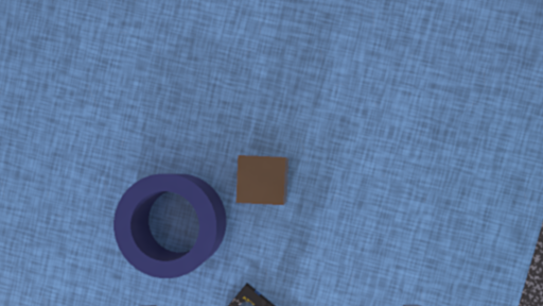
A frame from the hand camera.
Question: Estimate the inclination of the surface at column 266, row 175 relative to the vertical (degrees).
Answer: 90°

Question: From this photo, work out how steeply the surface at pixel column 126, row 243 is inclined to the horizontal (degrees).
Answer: 0°

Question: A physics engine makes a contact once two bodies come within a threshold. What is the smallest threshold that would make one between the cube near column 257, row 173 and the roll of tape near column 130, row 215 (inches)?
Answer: 1 inch

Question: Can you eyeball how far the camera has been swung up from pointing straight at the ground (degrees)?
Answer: 7°

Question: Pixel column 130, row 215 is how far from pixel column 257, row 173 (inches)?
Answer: 6 inches

